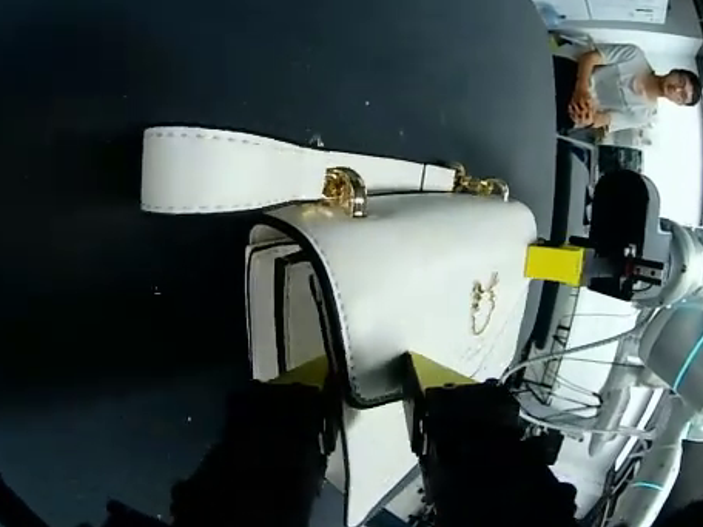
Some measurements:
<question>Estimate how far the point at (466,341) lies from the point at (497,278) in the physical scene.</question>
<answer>41 millimeters</answer>
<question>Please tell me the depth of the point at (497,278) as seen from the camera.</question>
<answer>160 millimeters</answer>
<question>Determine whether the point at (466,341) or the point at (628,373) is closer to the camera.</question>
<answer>the point at (466,341)</answer>
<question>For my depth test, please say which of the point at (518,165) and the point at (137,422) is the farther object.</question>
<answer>the point at (518,165)</answer>
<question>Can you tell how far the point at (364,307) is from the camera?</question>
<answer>91 millimeters</answer>
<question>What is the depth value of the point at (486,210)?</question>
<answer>162 millimeters</answer>
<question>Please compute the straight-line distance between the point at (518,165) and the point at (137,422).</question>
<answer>436 millimeters</answer>
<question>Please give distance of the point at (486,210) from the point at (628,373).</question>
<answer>1788 millimeters</answer>
